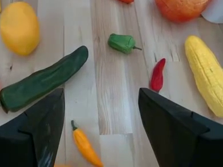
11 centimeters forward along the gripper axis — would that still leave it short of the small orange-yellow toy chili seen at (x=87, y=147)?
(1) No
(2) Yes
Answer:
1
